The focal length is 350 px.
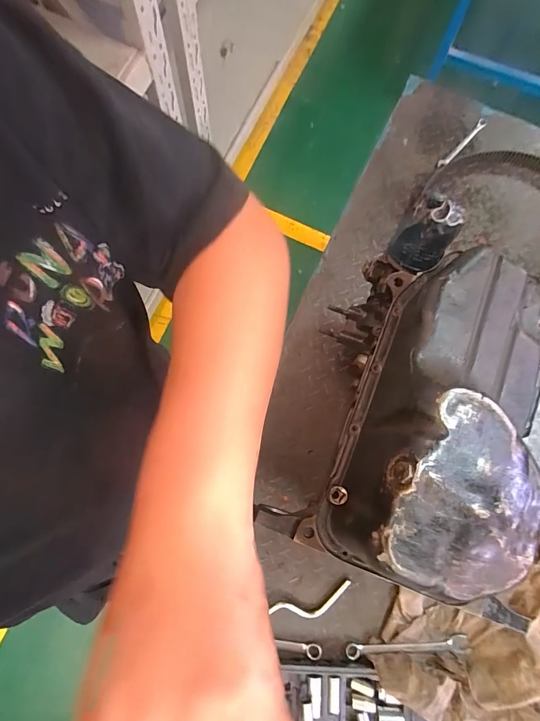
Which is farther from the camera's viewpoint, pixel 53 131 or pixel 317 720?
pixel 317 720

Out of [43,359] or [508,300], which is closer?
[43,359]

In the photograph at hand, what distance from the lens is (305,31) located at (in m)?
1.764

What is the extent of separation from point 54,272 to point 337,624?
0.731m

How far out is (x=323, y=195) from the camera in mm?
1708

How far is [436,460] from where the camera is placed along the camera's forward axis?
327 mm

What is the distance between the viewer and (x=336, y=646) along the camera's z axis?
0.589m

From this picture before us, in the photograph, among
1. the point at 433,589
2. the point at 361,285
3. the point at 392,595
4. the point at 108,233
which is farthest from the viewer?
the point at 361,285

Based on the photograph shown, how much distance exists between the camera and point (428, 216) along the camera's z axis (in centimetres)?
51.5

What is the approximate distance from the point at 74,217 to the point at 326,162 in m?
1.687

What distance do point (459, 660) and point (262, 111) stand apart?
2.062 metres

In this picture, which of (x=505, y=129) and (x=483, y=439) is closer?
(x=483, y=439)

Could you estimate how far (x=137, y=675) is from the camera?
11.0 cm

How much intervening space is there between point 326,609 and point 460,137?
3.579ft

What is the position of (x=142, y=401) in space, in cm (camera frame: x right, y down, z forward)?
(-10.4, 3.8, 28.4)

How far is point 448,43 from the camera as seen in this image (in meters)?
1.613

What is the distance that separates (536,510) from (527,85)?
6.400 ft

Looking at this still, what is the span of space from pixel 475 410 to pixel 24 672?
1.707 meters

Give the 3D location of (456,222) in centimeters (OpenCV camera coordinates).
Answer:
(24.6, -17.0, 50.6)

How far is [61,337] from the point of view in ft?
0.790

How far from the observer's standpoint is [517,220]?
904 millimetres

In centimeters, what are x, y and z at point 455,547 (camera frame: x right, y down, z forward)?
(17.6, 18.2, 31.0)

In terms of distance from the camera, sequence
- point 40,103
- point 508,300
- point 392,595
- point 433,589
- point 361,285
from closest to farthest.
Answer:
1. point 40,103
2. point 433,589
3. point 508,300
4. point 392,595
5. point 361,285
